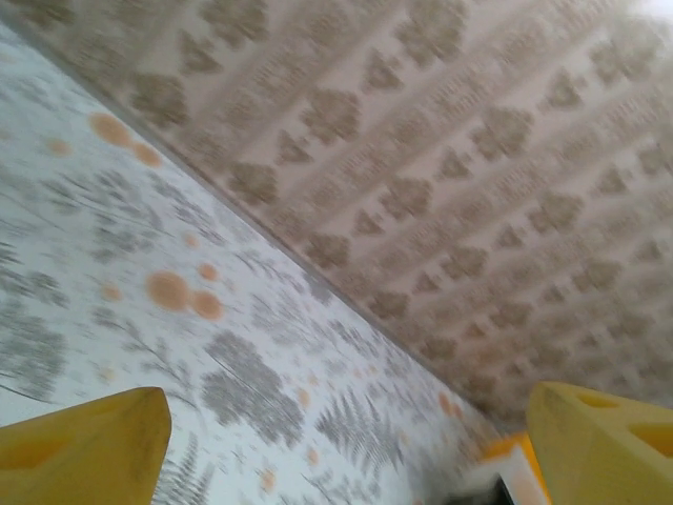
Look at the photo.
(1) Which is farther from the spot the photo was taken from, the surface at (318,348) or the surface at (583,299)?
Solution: the surface at (583,299)
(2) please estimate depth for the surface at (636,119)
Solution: 0.445 meters
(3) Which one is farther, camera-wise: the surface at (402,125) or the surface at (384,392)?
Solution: the surface at (384,392)
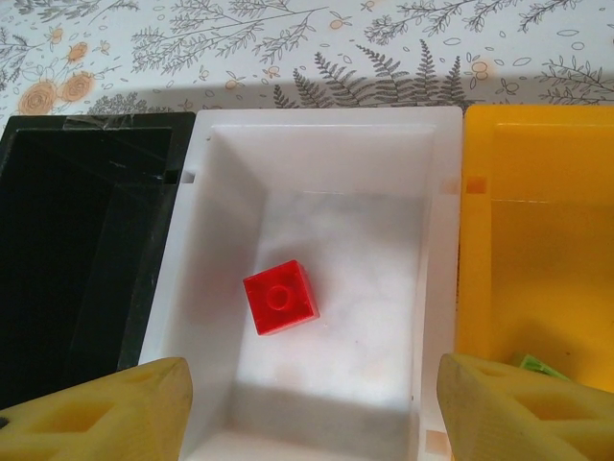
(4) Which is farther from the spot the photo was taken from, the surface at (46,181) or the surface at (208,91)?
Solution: the surface at (208,91)
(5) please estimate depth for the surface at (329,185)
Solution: 0.223 meters
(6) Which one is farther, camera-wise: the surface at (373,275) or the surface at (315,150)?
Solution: the surface at (373,275)
